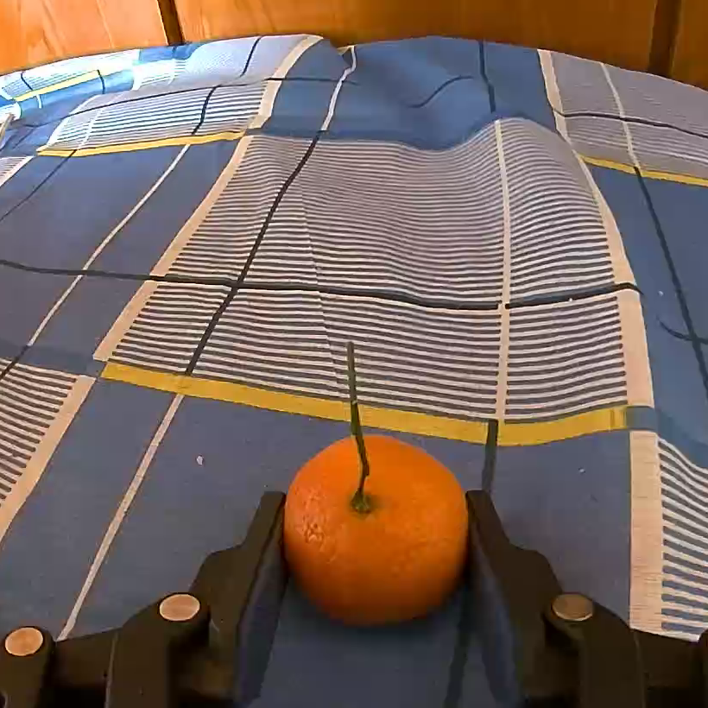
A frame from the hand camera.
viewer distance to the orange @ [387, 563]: 4 in
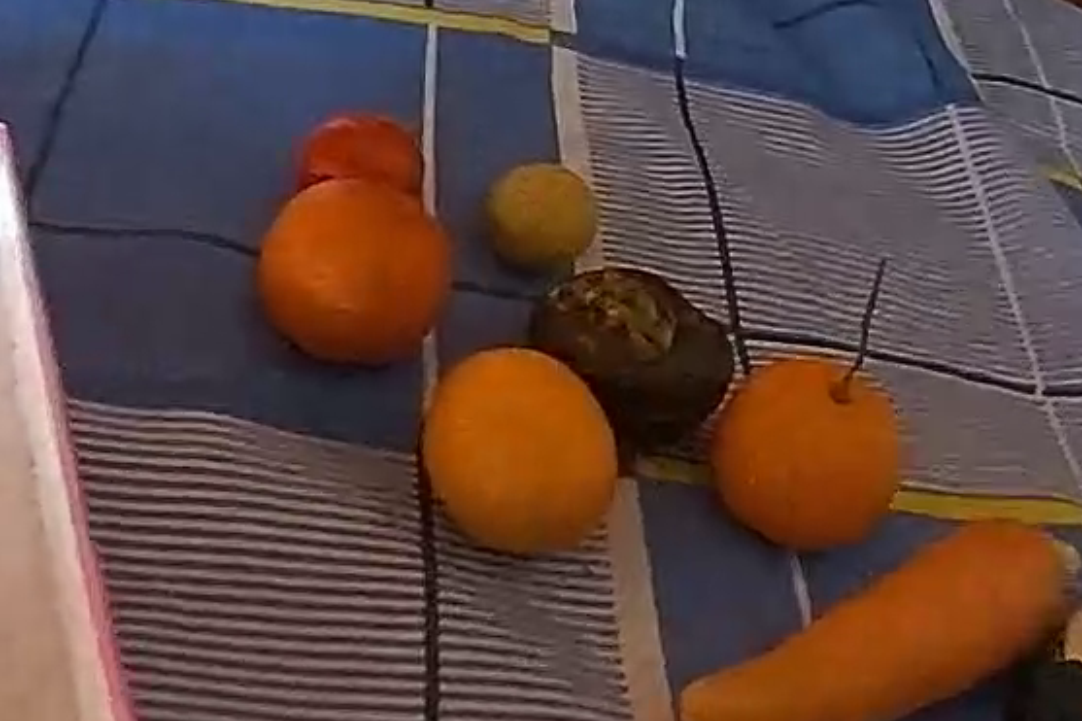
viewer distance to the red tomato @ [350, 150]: 10 in
